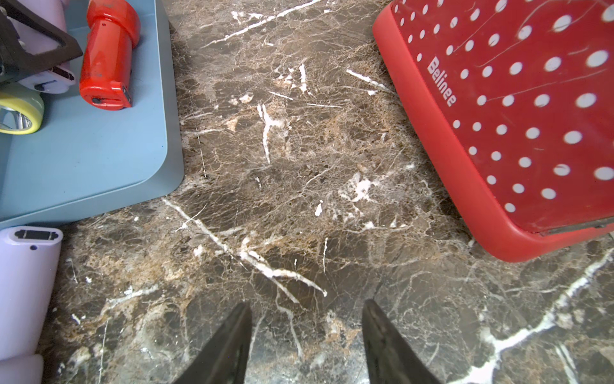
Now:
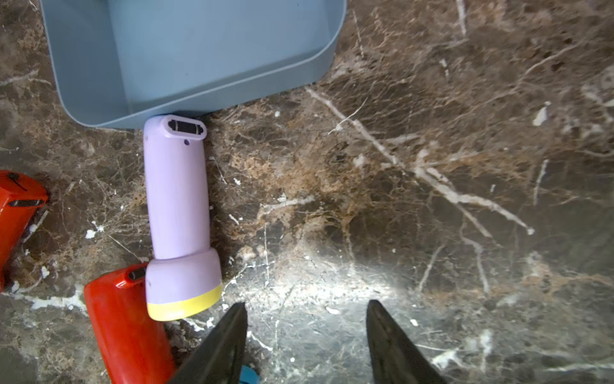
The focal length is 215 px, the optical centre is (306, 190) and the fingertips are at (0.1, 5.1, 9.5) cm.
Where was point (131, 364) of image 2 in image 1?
out of view
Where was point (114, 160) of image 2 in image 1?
out of view
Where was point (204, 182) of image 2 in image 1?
[48, 284]
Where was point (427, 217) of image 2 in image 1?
[250, 292]
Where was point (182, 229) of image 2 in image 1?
out of view
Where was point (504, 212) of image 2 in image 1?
[305, 280]
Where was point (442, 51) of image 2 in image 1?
[256, 172]
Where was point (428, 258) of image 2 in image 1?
[252, 331]
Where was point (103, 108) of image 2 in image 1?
out of view
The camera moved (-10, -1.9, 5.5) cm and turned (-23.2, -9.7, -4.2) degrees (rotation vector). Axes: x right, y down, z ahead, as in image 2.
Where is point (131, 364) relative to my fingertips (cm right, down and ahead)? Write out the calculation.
Same point in image 1: out of view, so can't triangulate
Depth ≈ 15.4 cm
Right of the camera ≈ -12.5 cm
Down from the camera ≈ 11.6 cm
From the fingertips = (right, down, depth) - fingertips = (-12.5, 11.6, 15.4) - (0.1, 5.1, 9.5) = (-12.6, 6.5, 5.9) cm
Would the fingertips close on that exact spot? no
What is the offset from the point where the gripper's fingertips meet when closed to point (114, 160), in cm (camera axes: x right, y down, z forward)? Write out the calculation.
Same point in image 1: out of view, so can't triangulate
Depth ≈ 18.4 cm
Right of the camera ≈ -16.4 cm
Down from the camera ≈ -2.4 cm
From the fingertips = (right, down, depth) - fingertips = (-16.4, -2.4, 18.4) - (0.1, 5.1, 9.5) = (-16.5, -7.5, 8.9) cm
Would the fingertips close on that exact spot? no
